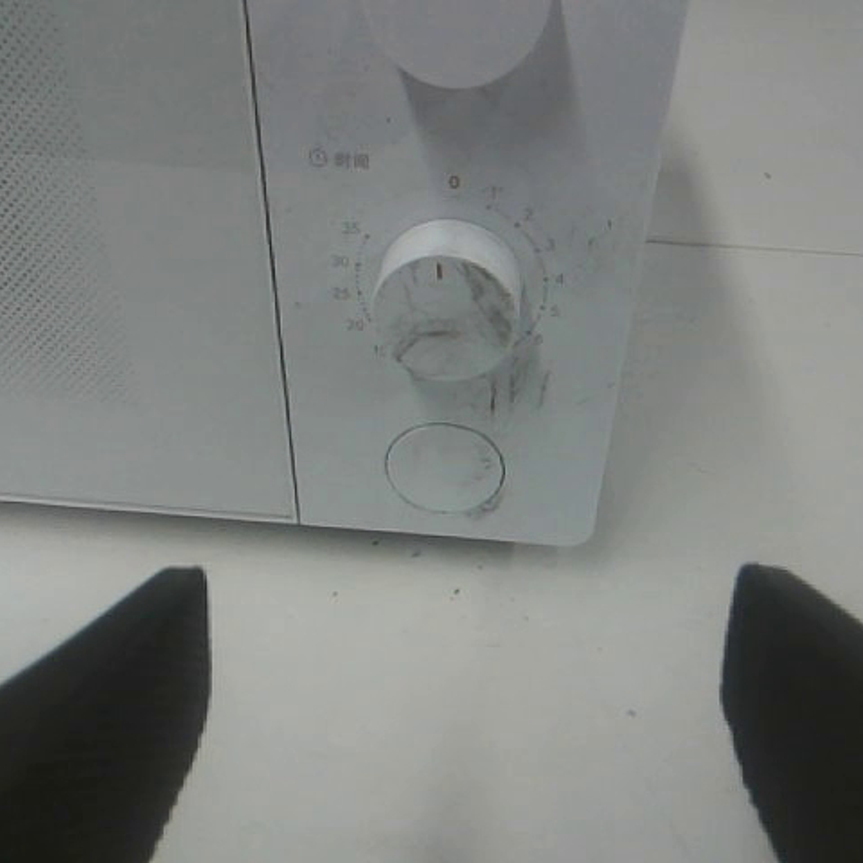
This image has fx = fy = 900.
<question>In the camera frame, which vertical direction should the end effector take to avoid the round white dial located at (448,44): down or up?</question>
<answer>down</answer>
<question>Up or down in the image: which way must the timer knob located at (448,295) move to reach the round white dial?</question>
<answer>up</answer>
